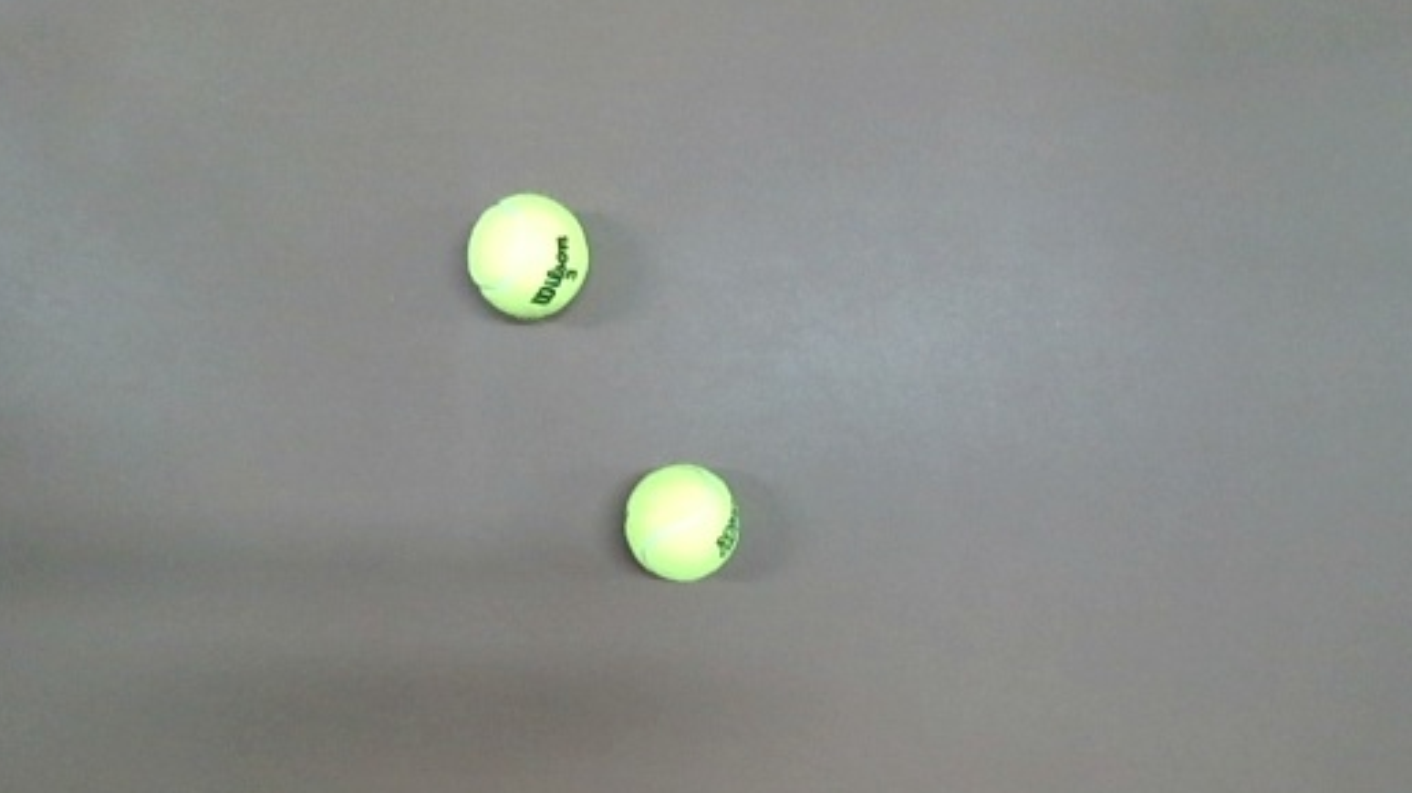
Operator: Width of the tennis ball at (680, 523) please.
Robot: about 64 mm
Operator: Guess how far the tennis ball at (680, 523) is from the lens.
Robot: about 597 mm
